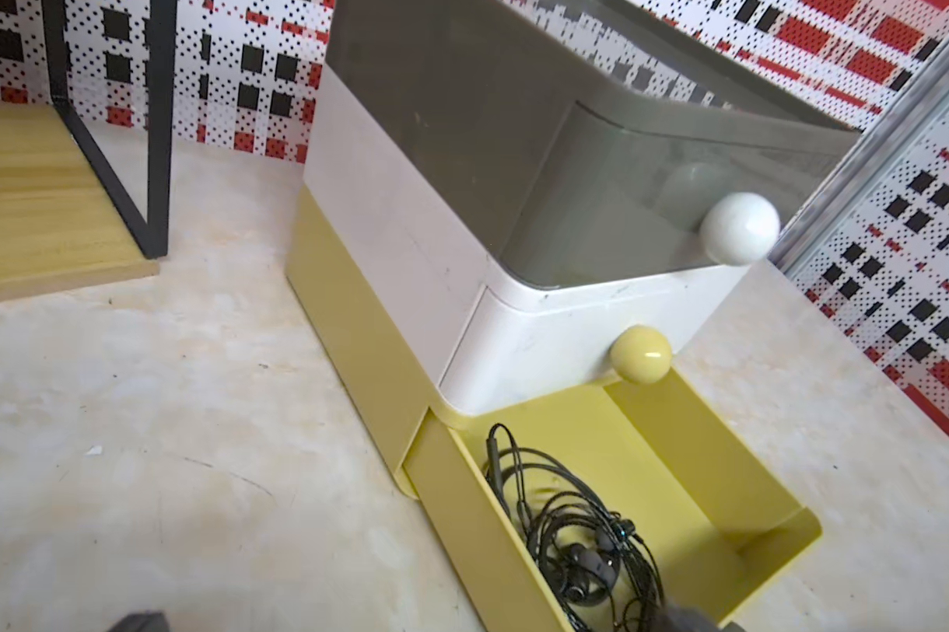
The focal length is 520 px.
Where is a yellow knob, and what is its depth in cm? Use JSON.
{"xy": [642, 349], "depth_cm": 25.9}
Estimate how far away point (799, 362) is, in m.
0.565
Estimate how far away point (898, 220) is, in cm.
67.2
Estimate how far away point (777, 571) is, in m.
0.270
